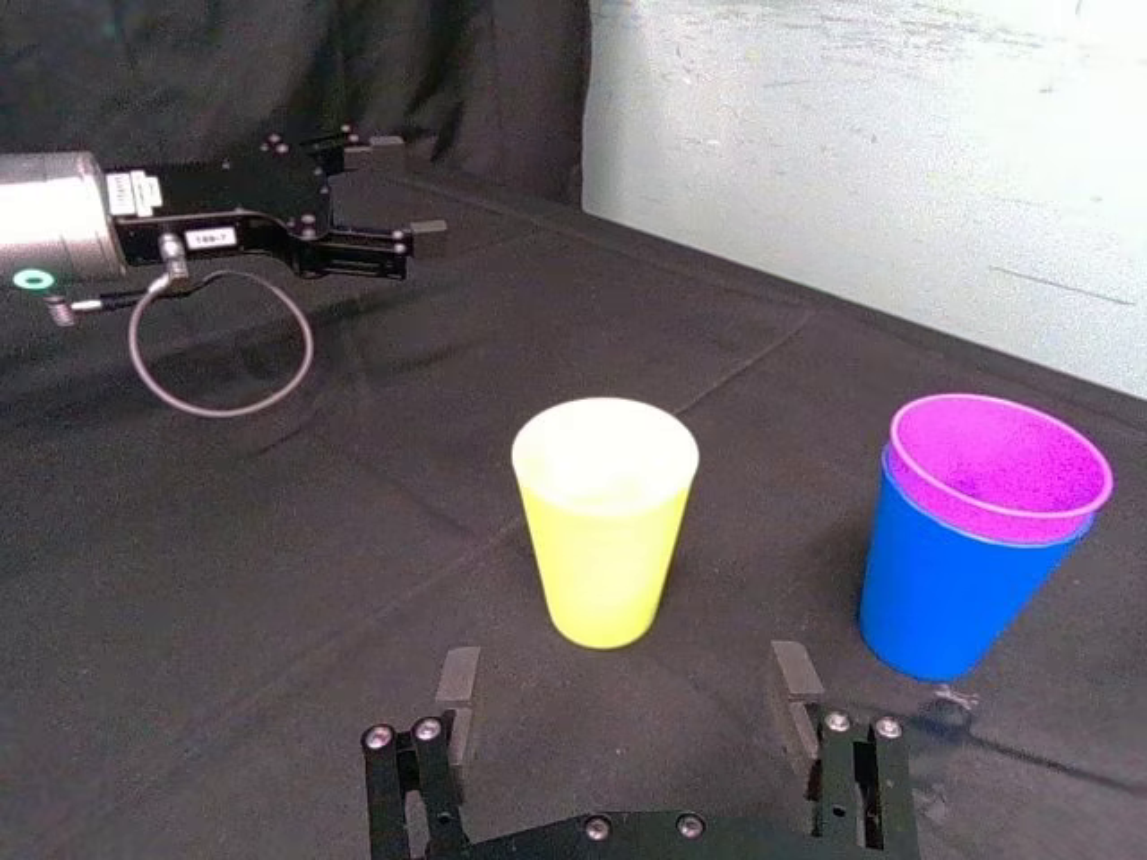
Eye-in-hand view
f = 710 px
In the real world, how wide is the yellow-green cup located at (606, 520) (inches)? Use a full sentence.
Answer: The breadth of the yellow-green cup located at (606, 520) is about 2.2 in.
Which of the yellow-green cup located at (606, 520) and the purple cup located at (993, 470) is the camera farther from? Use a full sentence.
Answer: Of the pair the yellow-green cup located at (606, 520) and the purple cup located at (993, 470), the one farther out is the purple cup.
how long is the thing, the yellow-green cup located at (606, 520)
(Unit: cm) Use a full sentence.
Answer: At full length, the yellow-green cup located at (606, 520) measures close to 9.4 cm.
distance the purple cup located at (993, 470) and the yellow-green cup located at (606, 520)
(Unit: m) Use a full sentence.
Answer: The distance separating the purple cup located at (993, 470) and the yellow-green cup located at (606, 520) is roughly 0.150 m.
